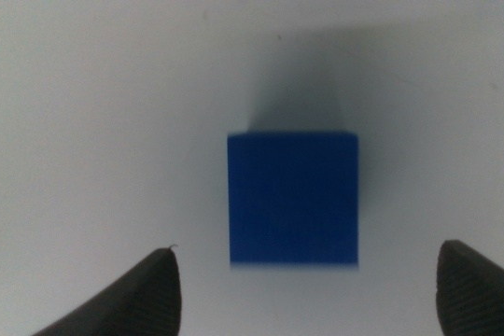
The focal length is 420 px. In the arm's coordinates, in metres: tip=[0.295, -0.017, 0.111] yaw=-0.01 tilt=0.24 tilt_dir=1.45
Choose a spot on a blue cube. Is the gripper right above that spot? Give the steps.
Blue cube: at (291, 200)
Spot straight below the gripper: (301, 234)
Error right in the picture ≈ -0.003 m
Error up in the picture ≈ 0.013 m
Picture right, in the arm's axes = (cos(yaw), sin(yaw)) = (cos(-0.01), sin(-0.01)) = (1.000, -0.010)
Picture up, in the arm's axes = (-sin(yaw), cos(yaw)) = (0.010, 1.000)
Move = error right · picture right + error up · picture up = -0.003 · (1.000, -0.010) + 0.013 · (0.010, 1.000) = (-0.003, 0.013) m
Goal = tip + move = (0.295, -0.017) + (-0.003, 0.013) = (0.292, -0.004) m
Distance to move = √((-0.003)² + 0.013²) = 0.013 m
Lined up (within 0.02 m)? 0.013 < 0.02, so yes
